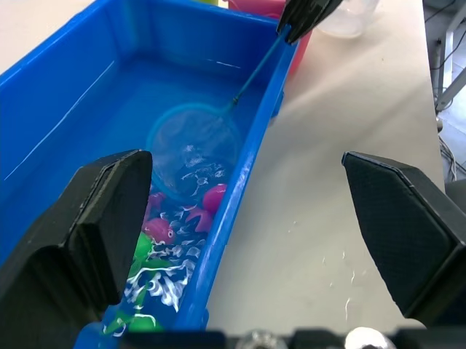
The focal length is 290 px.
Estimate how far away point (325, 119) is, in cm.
31.2
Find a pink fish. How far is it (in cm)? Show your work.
Pixel: (157, 228)
Opposite edges: (148, 221), (173, 241)
Size in the image = √((173 - 148)² + (241 - 221)²) = 32 px
Real size ≈ 2.3 cm
Depth = focal length · real size / size in the image = 290 · 2.3 / 32 = 20.8 cm
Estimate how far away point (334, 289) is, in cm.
20.3
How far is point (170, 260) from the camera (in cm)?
19.5
